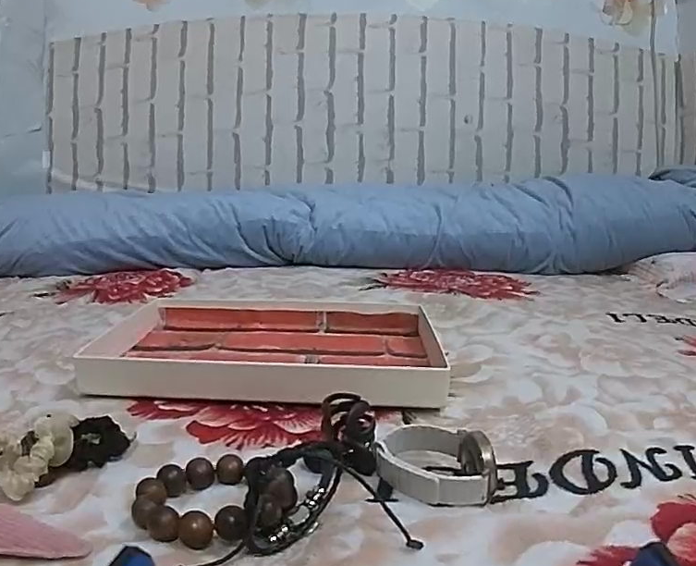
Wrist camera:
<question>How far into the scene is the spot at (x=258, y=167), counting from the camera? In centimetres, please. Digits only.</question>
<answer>151.0</answer>
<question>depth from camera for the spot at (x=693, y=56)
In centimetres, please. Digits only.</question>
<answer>136.1</answer>
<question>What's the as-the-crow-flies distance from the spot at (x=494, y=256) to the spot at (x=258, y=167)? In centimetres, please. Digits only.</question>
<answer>72.1</answer>
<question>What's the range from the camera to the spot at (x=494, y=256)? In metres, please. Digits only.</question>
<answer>1.092</answer>
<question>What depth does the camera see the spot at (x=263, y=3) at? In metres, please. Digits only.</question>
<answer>1.425</answer>
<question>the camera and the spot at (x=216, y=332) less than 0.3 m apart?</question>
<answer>No</answer>
